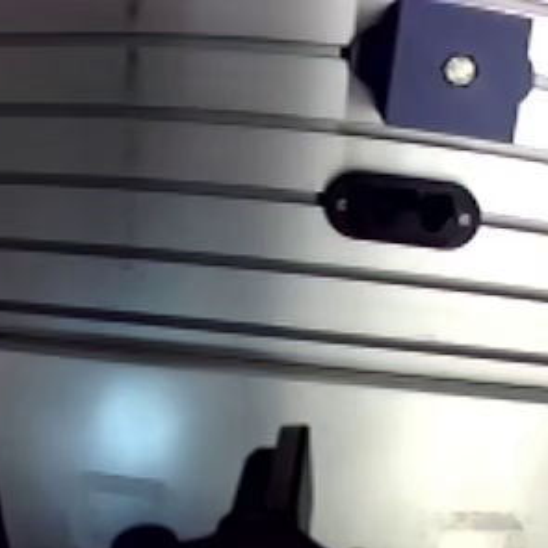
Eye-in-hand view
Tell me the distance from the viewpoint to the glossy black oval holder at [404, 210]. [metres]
0.457
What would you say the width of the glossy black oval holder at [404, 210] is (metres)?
0.046
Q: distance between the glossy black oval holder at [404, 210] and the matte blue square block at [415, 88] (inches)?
3.9
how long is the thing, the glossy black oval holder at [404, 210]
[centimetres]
11.0
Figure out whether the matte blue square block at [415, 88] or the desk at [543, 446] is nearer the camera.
matte blue square block
